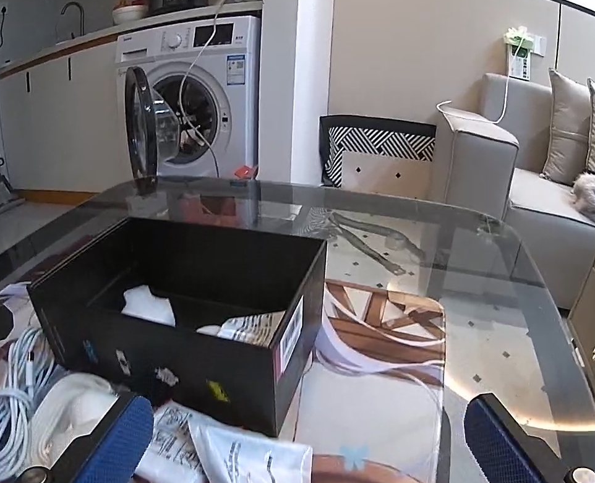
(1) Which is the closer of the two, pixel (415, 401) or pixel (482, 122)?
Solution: pixel (415, 401)
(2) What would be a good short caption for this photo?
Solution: Open box on a glass table
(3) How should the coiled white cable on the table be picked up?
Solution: Grip the whole coil gently and lift it slowly so that it doesn't tangle or snag.
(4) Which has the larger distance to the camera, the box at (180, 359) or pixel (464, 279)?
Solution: pixel (464, 279)
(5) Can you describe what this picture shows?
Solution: A robot's gripper is over a glass table holding an open black box, cables and packets, with a front-loading washing machine and a light-coloured sofa in the background.
